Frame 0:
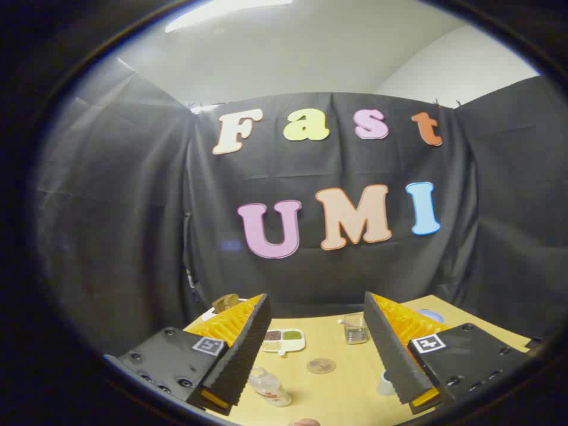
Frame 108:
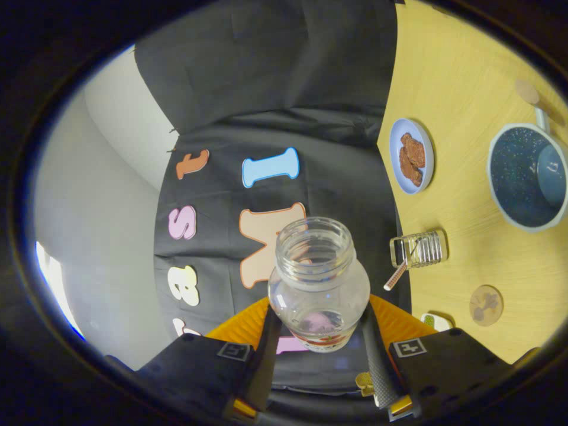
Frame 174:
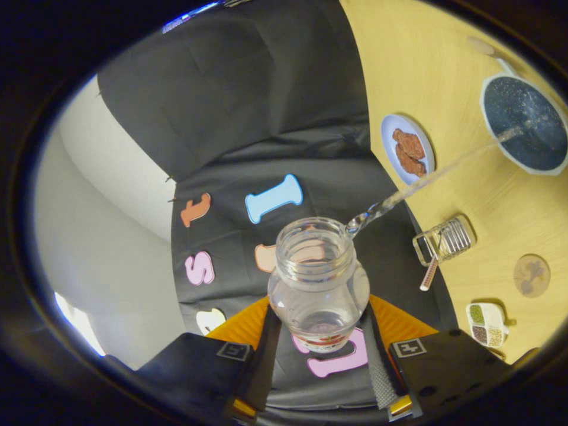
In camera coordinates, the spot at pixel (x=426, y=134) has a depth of 26.0 centimetres.
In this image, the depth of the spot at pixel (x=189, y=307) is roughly 88.6 centimetres.
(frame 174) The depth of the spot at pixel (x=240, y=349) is 6.8 centimetres.
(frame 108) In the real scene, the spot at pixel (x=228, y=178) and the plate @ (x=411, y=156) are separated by 80.7 centimetres, point to point.
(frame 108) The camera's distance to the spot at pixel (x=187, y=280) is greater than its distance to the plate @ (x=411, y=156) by 50.2 centimetres.
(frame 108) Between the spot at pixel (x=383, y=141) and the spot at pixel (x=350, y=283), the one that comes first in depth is the spot at pixel (x=350, y=283).
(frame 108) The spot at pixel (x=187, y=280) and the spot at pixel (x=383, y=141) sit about 112.0 centimetres from each other.
